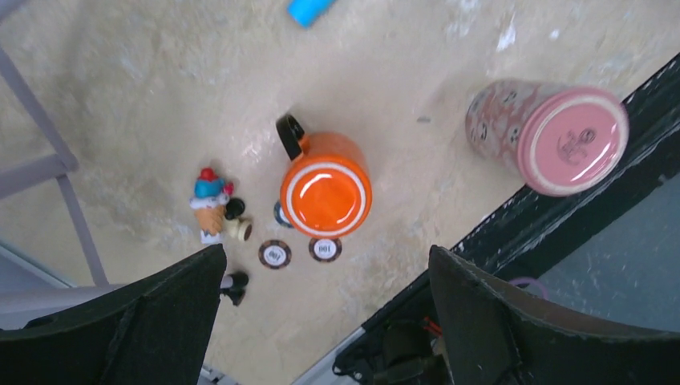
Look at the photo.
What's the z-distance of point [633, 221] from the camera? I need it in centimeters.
Approx. 40.6 centimeters
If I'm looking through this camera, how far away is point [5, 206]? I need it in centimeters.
Approx. 39.0 centimeters
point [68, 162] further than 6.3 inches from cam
Yes
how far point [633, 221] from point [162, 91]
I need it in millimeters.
Approx. 551 millimeters
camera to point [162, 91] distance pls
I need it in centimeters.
Approx. 34.9 centimeters
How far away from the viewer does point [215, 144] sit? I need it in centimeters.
Approx. 36.9 centimeters
